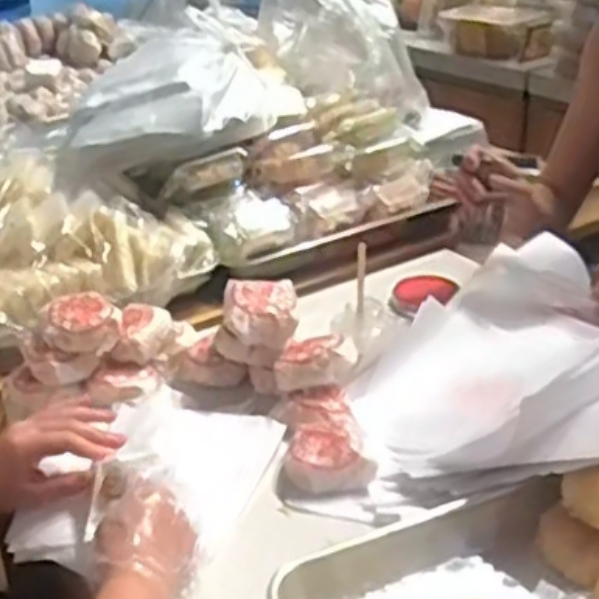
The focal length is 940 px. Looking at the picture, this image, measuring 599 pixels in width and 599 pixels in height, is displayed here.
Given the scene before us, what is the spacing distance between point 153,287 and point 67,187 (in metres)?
0.22

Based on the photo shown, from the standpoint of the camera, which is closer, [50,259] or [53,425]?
[53,425]

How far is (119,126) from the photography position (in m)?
1.14

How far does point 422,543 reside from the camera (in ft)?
2.28

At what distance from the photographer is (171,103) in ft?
3.71

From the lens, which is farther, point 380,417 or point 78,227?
point 78,227

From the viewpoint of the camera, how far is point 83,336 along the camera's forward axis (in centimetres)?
86.9

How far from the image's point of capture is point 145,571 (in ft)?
2.00

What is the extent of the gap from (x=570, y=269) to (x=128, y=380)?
1.471 feet

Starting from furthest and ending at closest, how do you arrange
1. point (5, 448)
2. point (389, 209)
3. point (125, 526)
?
point (389, 209) → point (5, 448) → point (125, 526)

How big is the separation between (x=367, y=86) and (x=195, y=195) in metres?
0.39

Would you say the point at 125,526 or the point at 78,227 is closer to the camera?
the point at 125,526

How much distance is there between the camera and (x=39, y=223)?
3.387 feet

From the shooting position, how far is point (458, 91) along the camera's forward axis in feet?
7.47

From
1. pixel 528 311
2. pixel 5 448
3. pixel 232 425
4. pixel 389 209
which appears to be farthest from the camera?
pixel 389 209

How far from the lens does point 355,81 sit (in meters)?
1.42

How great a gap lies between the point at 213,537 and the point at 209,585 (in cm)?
4.6

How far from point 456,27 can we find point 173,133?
4.285ft

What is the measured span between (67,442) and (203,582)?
0.582 ft

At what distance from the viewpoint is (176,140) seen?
44.23 inches

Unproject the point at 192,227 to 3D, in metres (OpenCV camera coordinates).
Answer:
(-0.126, -0.083, 1.086)

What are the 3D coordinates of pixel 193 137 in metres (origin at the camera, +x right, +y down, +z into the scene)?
(-0.128, -0.194, 1.124)

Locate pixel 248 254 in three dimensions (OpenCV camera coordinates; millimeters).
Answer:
(-61, -53, 1097)
